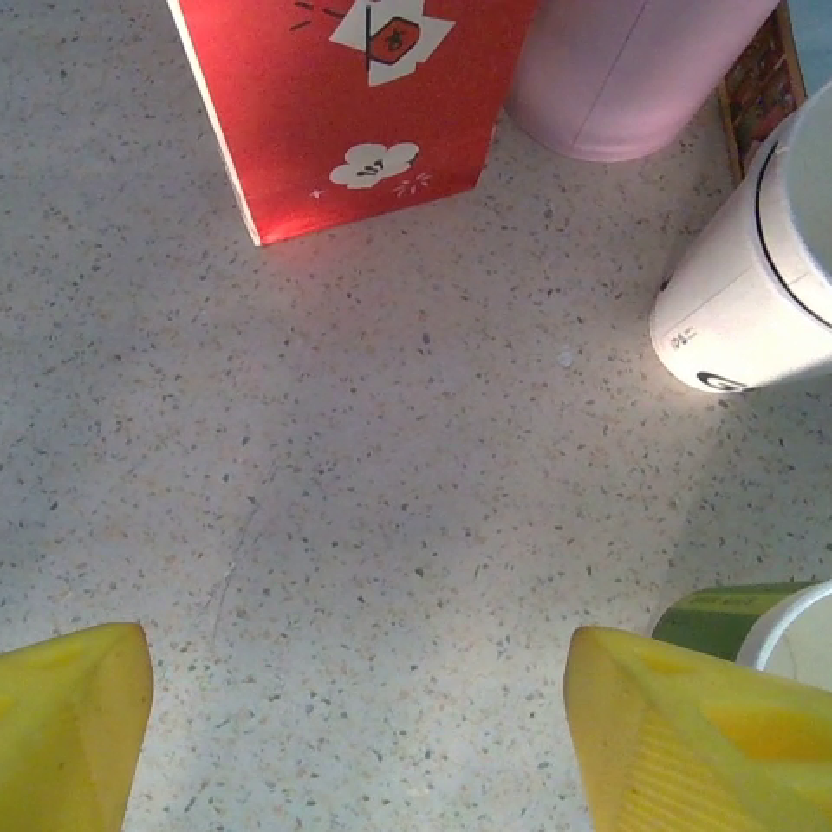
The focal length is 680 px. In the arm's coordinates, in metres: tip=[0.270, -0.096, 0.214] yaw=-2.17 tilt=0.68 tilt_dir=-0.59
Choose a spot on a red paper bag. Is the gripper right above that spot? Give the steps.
Red paper bag: pixel (352, 108)
Spot straight below the gripper: (361, 590)
Gap right in the picture ≈ -0.002 m
Gap up in the picture ≈ 0.164 m
Picture right, in the arm's axes = (cos(yaw), sin(yaw)) = (cos(-2.17), sin(-2.17)) = (-0.564, -0.826)
Picture up, in the arm's axes = (-sin(yaw), cos(yaw)) = (0.826, -0.564)
Move = gap right × picture right + gap up × picture up = -0.002 × (-0.564, -0.826) + 0.164 × (0.826, -0.564) = (0.137, -0.091) m
New position = tip + move = (0.270, -0.096) + (0.137, -0.091) = (0.407, -0.187) m
Length of the move = √(0.137² + (-0.091)²) = 0.164 m
Lined up (within 0.02 m)? 0.164 ≥ 0.02, so no
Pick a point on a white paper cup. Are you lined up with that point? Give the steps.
White paper cup: pixel (829, 191)
Spot straight below the gripper: (361, 590)
Gap right in the picture ≈ 0.131 m
Gap up in the picture ≈ 0.114 m
Picture right, in the arm's axes = (cos(yaw), sin(yaw)) = (cos(-2.17), sin(-2.17)) = (-0.564, -0.826)
Picture up, in the arm's axes = (-sin(yaw), cos(yaw)) = (0.826, -0.564)
Move = gap right × picture right + gap up × picture up = 0.131 × (-0.564, -0.826) + 0.114 × (0.826, -0.564) = (0.020, -0.173) m
New position = tip + move = (0.270, -0.096) + (0.020, -0.173) = (0.290, -0.269) m
Length of the move = √(0.020² + (-0.173)²) = 0.174 m
Lined up (within 0.02 m)? 0.174 ≥ 0.02, so no
